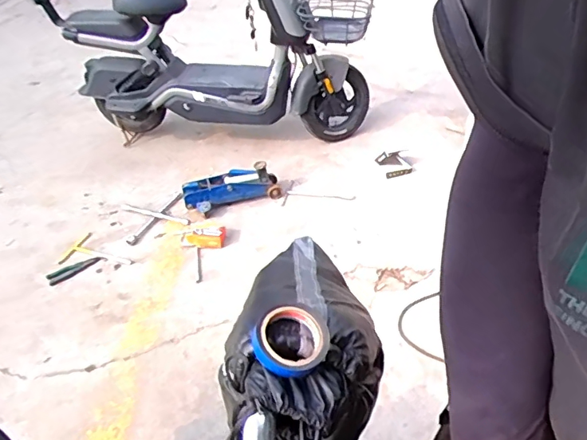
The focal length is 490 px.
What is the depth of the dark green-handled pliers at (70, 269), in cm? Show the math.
Edges: (48, 281), (100, 257)
Actual size across the view: about 20.3 cm
Size in the image = sqrt((100 - 48)^2 + (281 - 257)^2) = 57 px
Distance = focal length * actual size / size in the image = 490 * 20.3 / 57 = 174.5 cm
